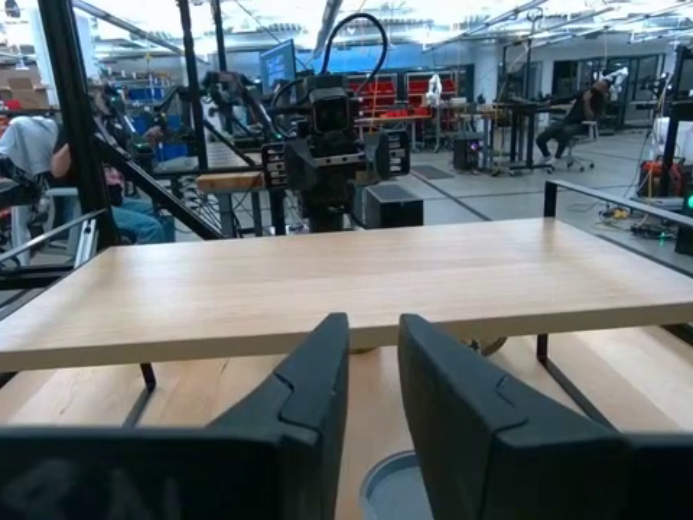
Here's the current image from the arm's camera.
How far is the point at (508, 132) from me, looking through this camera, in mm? 5764 mm
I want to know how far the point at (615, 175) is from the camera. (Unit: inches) 208.3 in
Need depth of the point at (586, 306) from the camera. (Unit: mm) 248 mm
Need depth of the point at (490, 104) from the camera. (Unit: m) 5.220 m
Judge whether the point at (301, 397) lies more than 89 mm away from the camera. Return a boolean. false
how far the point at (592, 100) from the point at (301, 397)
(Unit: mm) 5730 mm
